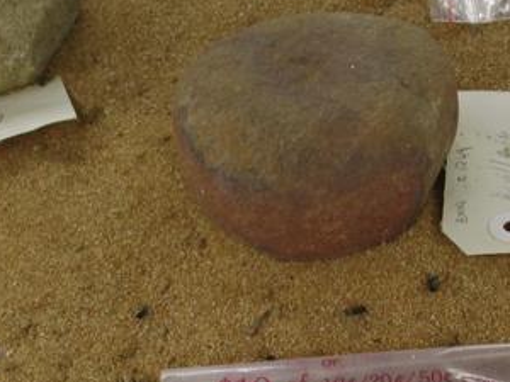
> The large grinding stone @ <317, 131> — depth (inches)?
approx. 23.0 inches
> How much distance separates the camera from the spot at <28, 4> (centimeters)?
approx. 66.4 centimeters
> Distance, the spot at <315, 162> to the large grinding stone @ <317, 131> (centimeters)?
approx. 1.0 centimeters
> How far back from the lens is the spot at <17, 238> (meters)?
approx. 0.641 meters
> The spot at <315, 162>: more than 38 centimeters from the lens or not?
yep
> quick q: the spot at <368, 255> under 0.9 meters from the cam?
yep
